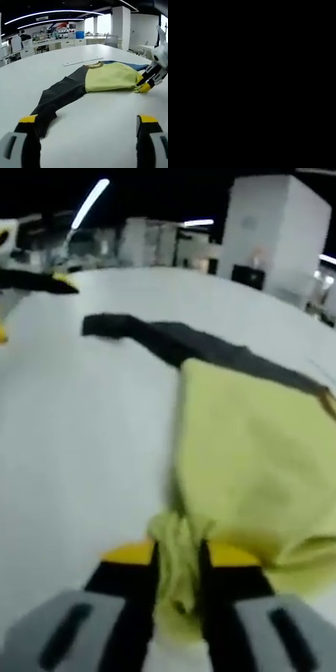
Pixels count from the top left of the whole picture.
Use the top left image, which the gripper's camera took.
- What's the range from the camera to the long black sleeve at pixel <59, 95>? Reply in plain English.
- About 271 mm from the camera.
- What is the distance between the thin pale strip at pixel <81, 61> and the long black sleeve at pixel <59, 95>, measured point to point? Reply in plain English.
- 335 mm or so.
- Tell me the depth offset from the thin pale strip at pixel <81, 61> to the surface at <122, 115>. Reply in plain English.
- Depth difference is -343 mm.
